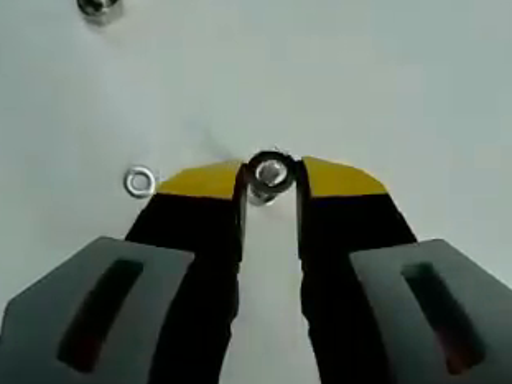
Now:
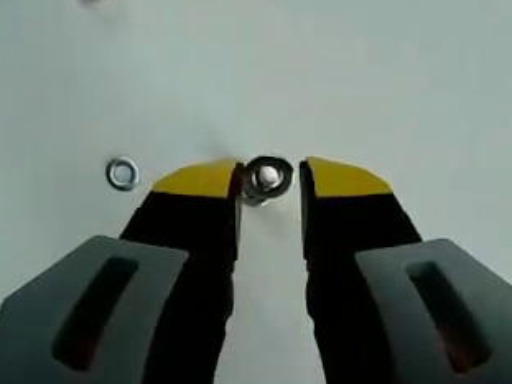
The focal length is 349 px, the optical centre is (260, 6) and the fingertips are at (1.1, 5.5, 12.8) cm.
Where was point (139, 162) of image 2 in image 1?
[154, 171]
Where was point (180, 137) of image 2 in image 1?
[184, 144]
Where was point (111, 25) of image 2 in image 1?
[118, 47]
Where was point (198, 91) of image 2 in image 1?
[202, 102]
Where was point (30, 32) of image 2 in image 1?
[42, 56]
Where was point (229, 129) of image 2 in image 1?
[233, 134]
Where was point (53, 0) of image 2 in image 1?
[62, 26]
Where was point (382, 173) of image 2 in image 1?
[377, 174]
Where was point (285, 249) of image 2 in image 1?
[287, 249]
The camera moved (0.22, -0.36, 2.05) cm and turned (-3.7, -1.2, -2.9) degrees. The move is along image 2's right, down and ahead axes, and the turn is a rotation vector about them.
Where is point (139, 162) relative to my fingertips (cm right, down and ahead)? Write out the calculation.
In image 1: (154, 171)
Lens distortion: noticeable, but triangulation still works here
Without the rotation = (154, 171) rotated by (3.7, 1.2, 2.9) degrees = (157, 138)
Disparity in y = 138 − 162 = -24 px
Pixels from centre = 138 − 6 = 132 px
Depth = (focal length × move down − pixels from centre × move ahead) ÷ disparity = (349 × (-0.36) − 132 × 2.05) ÷ (-24) = (-125.64 − 270.6) ÷ (-24) = -396.24 ÷ (-24) = 16.5 cm
Right of the camera ≈ -6.5 cm
Down from the camera ≈ 8.3 cm
From the fingertips = (right, down, depth) − fingertips = (-6.5, 8.3, 16.5) − (1.1, 5.5, 12.8) = (-7.6, 2.8, 3.7) cm
Would closing now pinch that exact spot? no
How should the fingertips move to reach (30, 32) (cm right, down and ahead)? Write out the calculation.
In image 1: (42, 56)
Lens distortion: too large to triangulate
Depth ≈ 20.3 cm
Right of the camera ≈ -15.9 cm
Down from the camera ≈ 1.7 cm
From the fingertips = (right, down, depth) − fingertips = (-15.9, 1.7, 20.3) − (1.1, 5.5, 12.8) = (-17.0, -3.8, 7.5) cm
Would closing now pinch that exact spot? no
